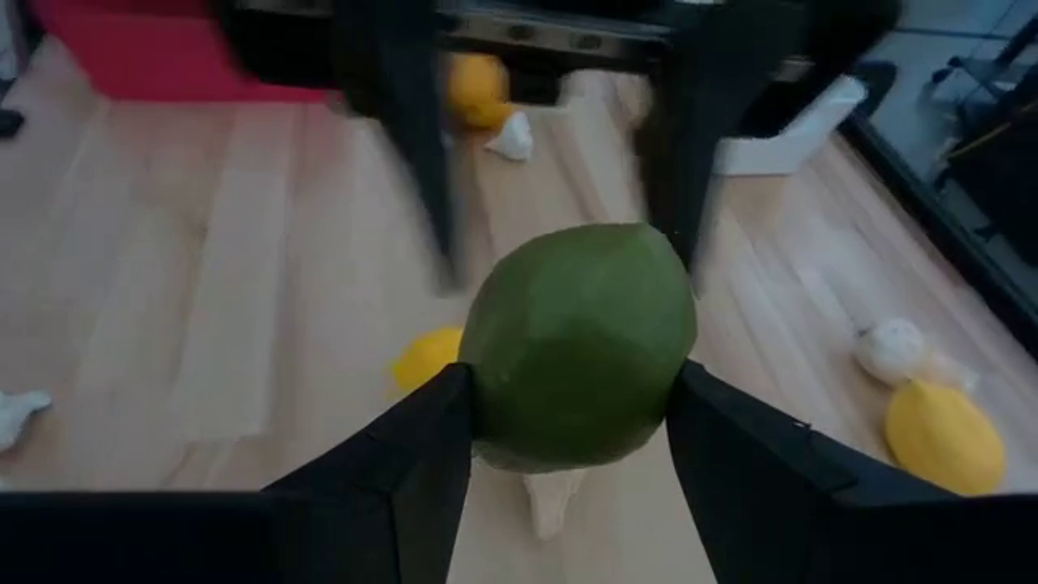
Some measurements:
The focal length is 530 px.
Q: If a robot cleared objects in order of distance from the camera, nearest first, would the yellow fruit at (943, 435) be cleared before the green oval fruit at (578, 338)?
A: no
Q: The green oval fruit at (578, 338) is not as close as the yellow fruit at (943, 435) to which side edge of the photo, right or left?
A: right
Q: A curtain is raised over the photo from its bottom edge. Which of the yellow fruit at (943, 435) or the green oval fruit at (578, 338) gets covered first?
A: the yellow fruit
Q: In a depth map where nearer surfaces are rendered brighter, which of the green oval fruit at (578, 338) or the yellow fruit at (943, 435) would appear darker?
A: the yellow fruit
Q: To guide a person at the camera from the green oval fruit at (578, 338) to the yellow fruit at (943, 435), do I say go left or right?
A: right
